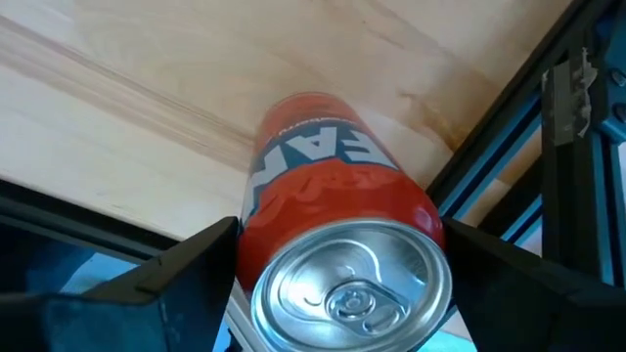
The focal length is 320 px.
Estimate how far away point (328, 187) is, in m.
0.091
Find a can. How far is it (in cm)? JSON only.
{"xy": [344, 275], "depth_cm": 8.9}
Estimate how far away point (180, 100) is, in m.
0.178
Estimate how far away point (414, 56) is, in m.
0.178
